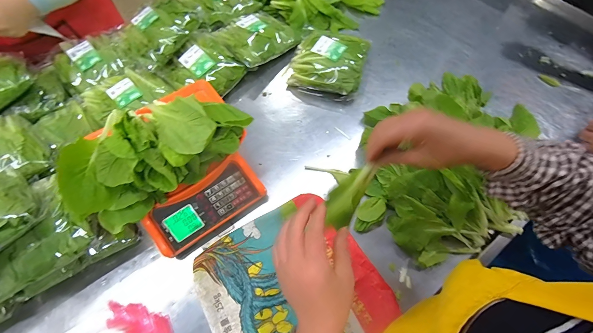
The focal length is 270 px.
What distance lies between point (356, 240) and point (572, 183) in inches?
13.79

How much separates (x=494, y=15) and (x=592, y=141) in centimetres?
57.0

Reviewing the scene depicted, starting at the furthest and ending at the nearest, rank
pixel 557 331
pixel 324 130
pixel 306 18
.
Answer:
pixel 306 18 > pixel 324 130 > pixel 557 331

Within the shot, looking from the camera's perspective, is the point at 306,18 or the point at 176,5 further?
the point at 306,18

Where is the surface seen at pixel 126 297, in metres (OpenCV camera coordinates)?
(-0.359, 0.277, 0.562)

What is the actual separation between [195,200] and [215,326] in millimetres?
237

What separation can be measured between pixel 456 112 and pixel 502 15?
0.635 m

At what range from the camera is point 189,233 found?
0.534 metres

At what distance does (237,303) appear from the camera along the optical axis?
0.510 metres

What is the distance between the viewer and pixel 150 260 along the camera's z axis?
1.804ft

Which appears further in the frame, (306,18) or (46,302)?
(306,18)

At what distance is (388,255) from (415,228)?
7.6 centimetres

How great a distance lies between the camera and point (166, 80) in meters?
0.706

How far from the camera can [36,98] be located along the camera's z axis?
65.7 centimetres

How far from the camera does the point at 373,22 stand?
0.865m

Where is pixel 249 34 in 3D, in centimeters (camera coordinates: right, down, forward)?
(-13.2, -36.9, 74.3)

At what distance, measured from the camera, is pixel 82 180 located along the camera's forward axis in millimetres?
389

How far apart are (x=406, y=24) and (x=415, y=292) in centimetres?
78.7

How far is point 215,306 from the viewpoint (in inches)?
19.91

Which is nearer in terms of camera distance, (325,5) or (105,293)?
(105,293)

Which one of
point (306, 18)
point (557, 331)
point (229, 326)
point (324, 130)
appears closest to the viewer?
point (557, 331)

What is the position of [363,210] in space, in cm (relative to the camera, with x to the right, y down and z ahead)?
(14.7, 9.5, 58.1)

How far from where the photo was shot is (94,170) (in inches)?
16.53
